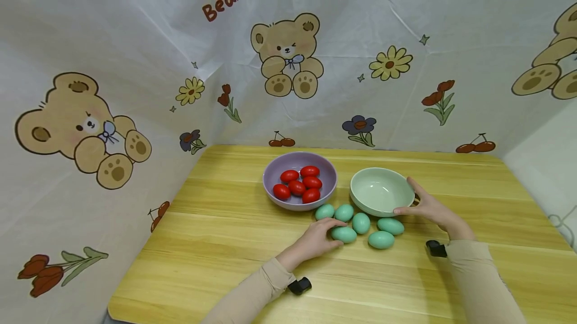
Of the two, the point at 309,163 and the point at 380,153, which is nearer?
the point at 309,163

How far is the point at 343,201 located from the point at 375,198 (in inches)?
3.40

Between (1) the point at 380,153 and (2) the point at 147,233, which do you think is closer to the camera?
(2) the point at 147,233

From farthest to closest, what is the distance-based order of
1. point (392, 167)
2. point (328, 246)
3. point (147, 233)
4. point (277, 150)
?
point (277, 150), point (392, 167), point (147, 233), point (328, 246)

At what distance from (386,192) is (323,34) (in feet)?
1.516

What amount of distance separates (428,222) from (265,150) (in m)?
0.550

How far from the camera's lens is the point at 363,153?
716mm

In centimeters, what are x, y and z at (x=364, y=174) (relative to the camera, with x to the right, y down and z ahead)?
(21.4, 3.7, 57.8)

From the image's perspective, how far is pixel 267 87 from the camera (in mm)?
604

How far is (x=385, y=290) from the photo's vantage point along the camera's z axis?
43.6 cm

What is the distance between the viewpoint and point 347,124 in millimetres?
662

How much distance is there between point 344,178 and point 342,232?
0.199m

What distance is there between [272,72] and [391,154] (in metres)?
0.478

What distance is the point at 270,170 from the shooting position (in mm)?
613

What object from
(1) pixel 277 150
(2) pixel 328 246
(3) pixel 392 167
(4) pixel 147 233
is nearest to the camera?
(2) pixel 328 246

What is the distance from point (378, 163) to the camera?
67.6 cm

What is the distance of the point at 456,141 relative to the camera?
65.8 cm

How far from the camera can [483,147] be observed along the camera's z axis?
65.7 cm

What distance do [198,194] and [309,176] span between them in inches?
13.82

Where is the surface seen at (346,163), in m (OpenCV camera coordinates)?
(0.198, 0.005, 0.688)

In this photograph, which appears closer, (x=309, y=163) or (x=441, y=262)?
(x=441, y=262)

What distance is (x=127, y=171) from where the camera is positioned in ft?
1.490

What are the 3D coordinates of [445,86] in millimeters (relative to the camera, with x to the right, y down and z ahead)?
(401, -211, 532)
